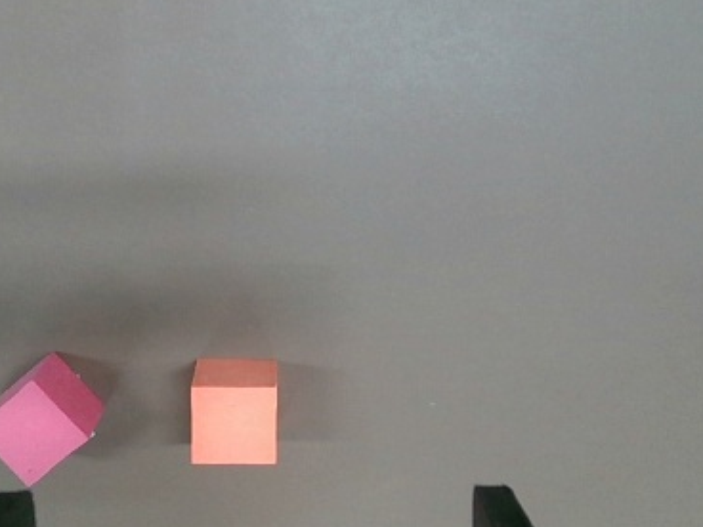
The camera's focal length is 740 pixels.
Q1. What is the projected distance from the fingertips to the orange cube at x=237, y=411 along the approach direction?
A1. about 35.4 centimeters

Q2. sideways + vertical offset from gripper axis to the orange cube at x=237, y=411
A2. 3.3 centimeters to the left / 11.0 centimeters down

